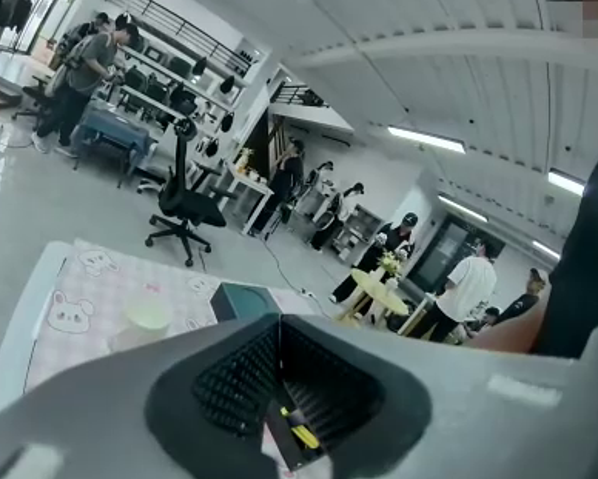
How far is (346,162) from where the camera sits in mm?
5069

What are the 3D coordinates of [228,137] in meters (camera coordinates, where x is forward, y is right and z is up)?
(3.164, -1.044, 1.514)

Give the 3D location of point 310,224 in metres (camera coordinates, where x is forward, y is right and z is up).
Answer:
(5.135, 0.256, 0.333)

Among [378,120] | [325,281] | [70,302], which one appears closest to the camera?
[70,302]

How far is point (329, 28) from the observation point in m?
2.08

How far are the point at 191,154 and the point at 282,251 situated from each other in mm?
1889

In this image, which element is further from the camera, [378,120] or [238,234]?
[378,120]

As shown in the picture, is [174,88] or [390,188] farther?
[390,188]

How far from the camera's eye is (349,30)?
1938mm

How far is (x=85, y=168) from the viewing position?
6.007 ft

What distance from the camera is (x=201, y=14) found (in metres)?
5.10

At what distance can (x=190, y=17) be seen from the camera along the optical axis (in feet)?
16.40

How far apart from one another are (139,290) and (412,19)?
255.8cm

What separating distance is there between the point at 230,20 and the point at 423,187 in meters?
4.51

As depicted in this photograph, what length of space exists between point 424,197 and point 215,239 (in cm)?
415.9

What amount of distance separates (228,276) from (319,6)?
2.65 meters

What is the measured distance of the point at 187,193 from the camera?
6.383 ft

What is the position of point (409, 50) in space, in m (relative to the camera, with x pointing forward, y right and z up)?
(1.591, 1.044, 1.641)

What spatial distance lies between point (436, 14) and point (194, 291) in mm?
2404

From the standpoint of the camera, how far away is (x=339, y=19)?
1.82 meters

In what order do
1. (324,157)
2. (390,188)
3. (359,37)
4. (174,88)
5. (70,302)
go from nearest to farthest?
(70,302) → (359,37) → (174,88) → (390,188) → (324,157)

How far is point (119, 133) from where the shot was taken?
69.37 inches

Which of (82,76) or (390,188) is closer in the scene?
(82,76)
